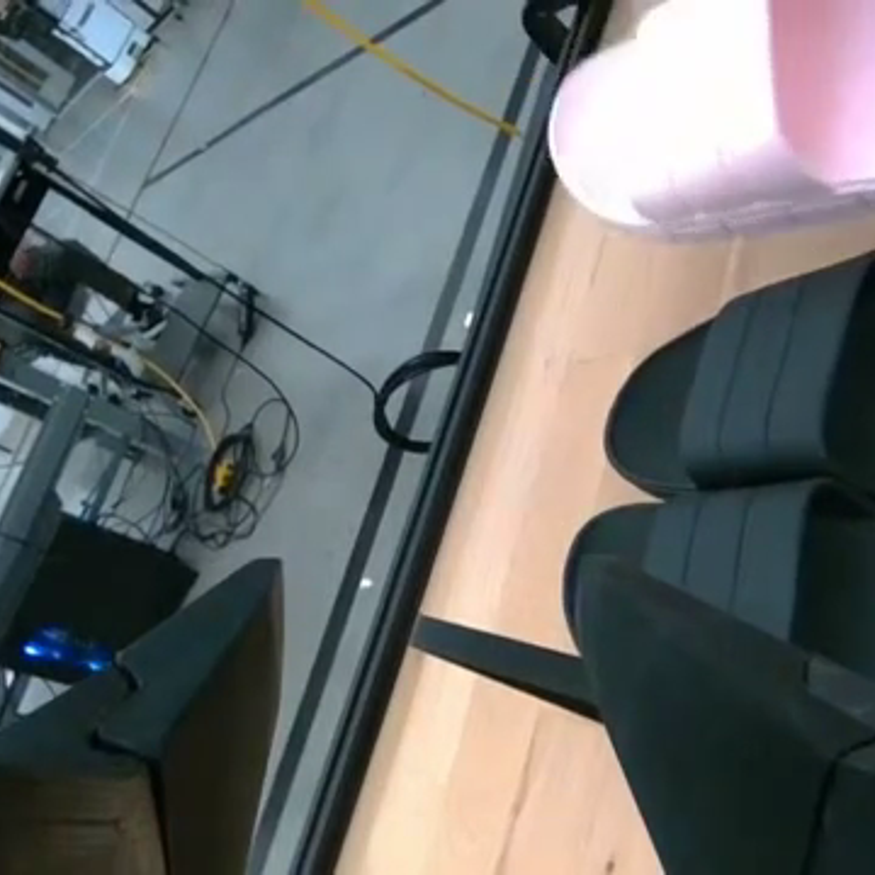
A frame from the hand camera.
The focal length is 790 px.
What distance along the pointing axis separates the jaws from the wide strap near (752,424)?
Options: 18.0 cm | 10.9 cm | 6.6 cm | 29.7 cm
18.0 cm
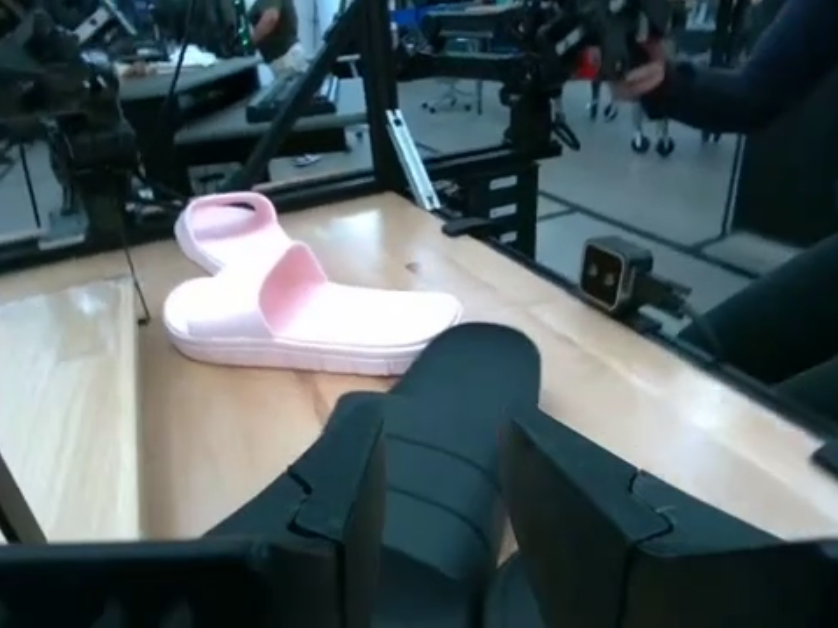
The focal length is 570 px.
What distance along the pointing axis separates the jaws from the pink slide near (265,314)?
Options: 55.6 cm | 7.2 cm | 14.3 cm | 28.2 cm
28.2 cm
